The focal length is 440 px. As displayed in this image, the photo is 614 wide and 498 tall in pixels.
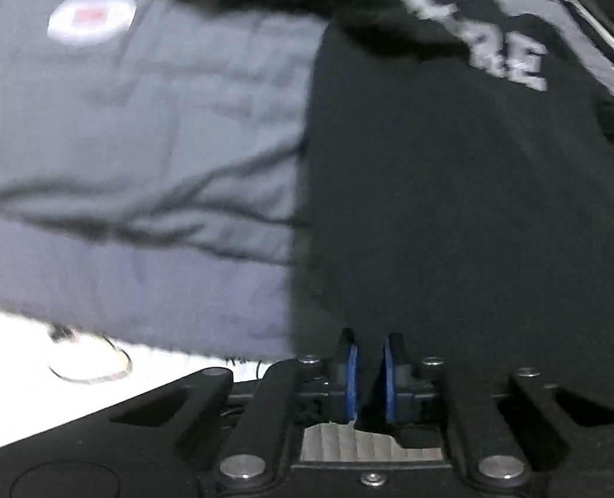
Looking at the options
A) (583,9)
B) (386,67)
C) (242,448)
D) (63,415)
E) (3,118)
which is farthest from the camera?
(583,9)

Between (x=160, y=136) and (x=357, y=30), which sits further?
(x=357, y=30)

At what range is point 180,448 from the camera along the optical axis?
6.8 cm

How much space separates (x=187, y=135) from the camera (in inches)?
9.77

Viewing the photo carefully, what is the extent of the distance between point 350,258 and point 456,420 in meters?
0.161

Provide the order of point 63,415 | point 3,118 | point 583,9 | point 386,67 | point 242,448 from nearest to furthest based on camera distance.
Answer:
point 242,448 → point 63,415 → point 3,118 → point 386,67 → point 583,9

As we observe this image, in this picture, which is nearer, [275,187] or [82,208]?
[82,208]

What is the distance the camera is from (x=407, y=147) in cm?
29.9

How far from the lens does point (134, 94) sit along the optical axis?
0.248 metres

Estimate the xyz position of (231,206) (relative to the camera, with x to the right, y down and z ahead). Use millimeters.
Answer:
(-42, -23, 241)

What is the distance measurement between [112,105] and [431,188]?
8.28 inches

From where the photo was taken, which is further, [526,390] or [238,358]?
[238,358]

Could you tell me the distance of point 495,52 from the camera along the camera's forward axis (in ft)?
1.422

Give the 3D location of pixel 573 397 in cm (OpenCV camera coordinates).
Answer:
(5.5, 3.2, 7.7)

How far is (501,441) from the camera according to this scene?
0.064 m

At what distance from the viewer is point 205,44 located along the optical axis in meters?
0.292

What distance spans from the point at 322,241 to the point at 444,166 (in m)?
0.123

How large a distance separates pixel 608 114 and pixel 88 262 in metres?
0.609

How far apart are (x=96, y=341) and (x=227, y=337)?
2.72 inches

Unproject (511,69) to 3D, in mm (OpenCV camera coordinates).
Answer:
(228, -206, 433)

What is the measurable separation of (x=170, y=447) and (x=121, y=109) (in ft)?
0.742

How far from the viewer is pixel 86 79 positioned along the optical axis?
0.785ft

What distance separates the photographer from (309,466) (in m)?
0.063
